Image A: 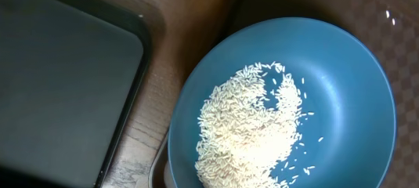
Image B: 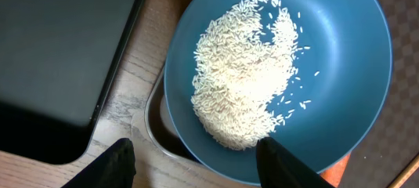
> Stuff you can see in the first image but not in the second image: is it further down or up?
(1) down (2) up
2
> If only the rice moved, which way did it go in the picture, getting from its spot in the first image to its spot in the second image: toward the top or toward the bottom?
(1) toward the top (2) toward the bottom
1
